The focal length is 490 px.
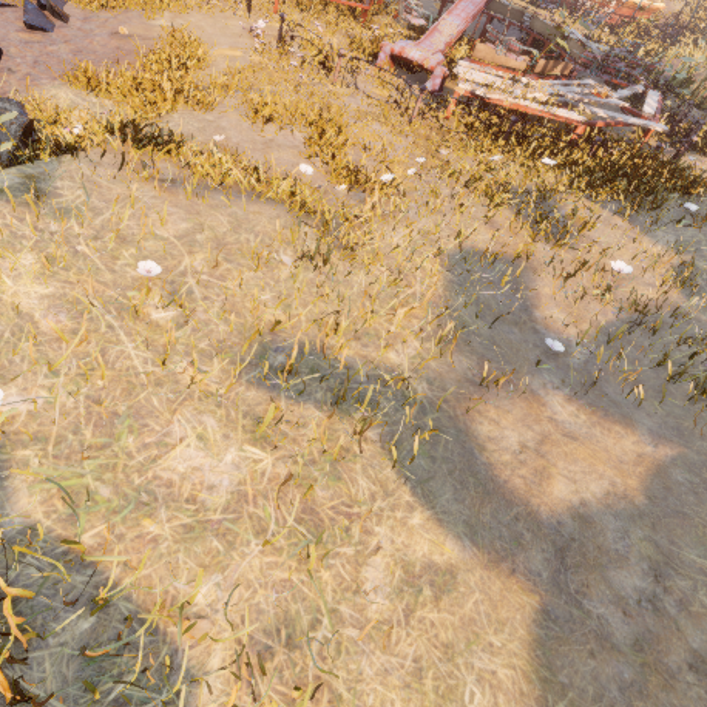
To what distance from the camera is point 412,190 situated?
8.66 metres

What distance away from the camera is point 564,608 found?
12.9 ft

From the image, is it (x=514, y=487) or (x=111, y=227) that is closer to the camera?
(x=514, y=487)

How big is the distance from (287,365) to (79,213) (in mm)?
2591

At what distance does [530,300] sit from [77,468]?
6.06 m

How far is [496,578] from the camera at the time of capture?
12.9 feet

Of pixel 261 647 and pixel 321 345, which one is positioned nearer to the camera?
pixel 261 647

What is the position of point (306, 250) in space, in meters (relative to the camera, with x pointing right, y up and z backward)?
(-0.59, 1.27, -5.96)

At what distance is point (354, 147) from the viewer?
917cm

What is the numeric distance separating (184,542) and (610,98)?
15.3 metres

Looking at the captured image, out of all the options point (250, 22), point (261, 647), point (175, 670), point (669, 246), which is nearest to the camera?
point (175, 670)

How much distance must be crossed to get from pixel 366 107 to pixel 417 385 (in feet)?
25.2

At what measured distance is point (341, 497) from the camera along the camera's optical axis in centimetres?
392

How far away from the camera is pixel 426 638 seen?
3418mm

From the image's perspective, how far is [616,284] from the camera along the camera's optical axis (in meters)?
7.91

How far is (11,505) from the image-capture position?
3.04 meters

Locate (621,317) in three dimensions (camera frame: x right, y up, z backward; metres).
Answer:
(3.84, 0.55, -7.36)

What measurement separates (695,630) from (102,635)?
431 centimetres

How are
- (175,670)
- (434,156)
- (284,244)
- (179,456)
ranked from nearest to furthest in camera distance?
(175,670)
(179,456)
(284,244)
(434,156)

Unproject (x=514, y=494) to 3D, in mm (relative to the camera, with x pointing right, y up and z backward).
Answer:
(1437, -1257, -4623)

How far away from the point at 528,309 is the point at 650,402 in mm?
1836

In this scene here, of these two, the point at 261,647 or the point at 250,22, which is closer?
the point at 261,647

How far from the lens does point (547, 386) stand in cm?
599
